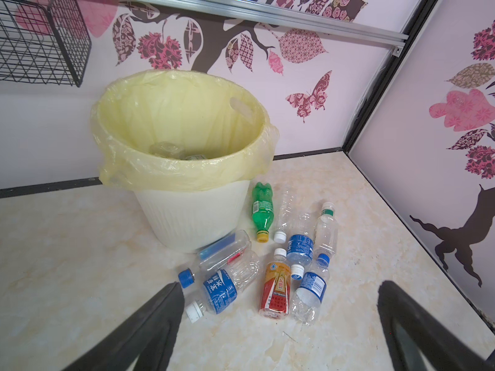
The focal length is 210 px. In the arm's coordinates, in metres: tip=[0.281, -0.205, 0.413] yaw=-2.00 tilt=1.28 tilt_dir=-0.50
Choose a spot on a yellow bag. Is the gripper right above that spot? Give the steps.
Yellow bag: at (184, 173)
Spot straight below the gripper: below the picture
Gap right in the picture ≈ -0.100 m
Gap up in the picture ≈ 0.173 m
Picture right, in the arm's axes = (cos(yaw), sin(yaw)) = (cos(-2.00), sin(-2.00)) = (-0.416, -0.909)
Picture up, in the arm's axes = (-sin(yaw), cos(yaw)) = (0.909, -0.416)
Move = gap right × picture right + gap up × picture up = -0.100 × (-0.416, -0.909) + 0.173 × (0.909, -0.416) = (0.199, 0.019) m
New position = tip + move = (0.281, -0.205) + (0.199, 0.019) = (0.480, -0.186) m
Length of the move = √(0.199² + 0.019²) = 0.200 m
Lined up (within 0.02 m)? 0.200 ≥ 0.02, so no
